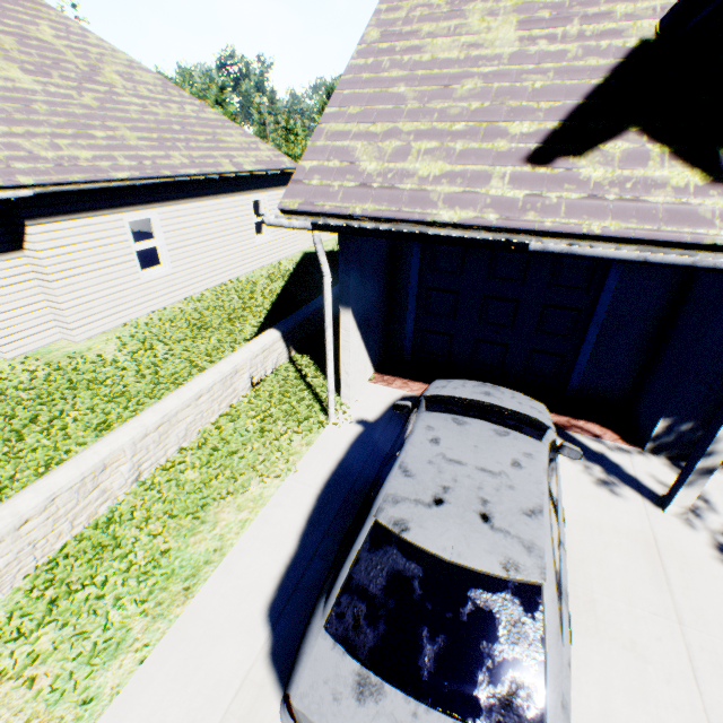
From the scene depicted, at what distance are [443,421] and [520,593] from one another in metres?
1.72

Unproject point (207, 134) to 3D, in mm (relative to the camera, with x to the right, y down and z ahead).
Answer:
(-5129, -7533, 12023)

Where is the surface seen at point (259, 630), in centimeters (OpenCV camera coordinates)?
(-101, 266, 357)

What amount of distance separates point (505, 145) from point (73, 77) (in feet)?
38.8

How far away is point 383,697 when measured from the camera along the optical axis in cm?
226

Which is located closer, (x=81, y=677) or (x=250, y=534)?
(x=81, y=677)

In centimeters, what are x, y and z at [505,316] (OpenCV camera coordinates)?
(278, -86, 697)

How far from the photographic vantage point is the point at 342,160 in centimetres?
473

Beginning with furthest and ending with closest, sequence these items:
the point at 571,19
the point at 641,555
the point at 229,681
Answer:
1. the point at 571,19
2. the point at 641,555
3. the point at 229,681

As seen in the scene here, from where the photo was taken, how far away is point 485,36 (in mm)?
5000

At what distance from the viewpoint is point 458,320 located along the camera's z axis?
24.2ft

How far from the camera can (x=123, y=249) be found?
9273mm

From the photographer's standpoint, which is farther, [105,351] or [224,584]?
[105,351]

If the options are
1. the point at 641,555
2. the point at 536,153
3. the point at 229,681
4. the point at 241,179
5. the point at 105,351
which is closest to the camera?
the point at 229,681

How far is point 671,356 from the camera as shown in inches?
219

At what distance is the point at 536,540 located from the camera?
9.00 ft

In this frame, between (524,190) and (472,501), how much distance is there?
10.6 feet

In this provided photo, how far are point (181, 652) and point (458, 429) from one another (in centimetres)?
341

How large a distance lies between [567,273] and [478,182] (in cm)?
315

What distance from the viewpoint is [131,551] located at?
4.24 metres

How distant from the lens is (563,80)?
14.2ft

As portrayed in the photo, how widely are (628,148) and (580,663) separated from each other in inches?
201

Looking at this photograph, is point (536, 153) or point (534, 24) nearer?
point (536, 153)
